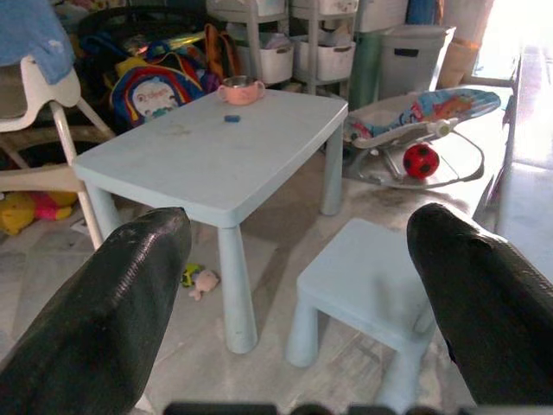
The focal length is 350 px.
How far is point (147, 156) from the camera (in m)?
0.878
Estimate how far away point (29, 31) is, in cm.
98.3
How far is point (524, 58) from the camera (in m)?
0.535
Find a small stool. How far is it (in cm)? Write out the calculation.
Pixel: (361, 281)
Edges: (297, 285), (432, 335)
Size in pixels = sqrt((432 - 297)^2 + (335 - 285)^2) = 144 px
Real size: about 27.3 cm
Depth = focal length * real size / size in pixels = 350 * 27.3 / 144 = 66.4 cm
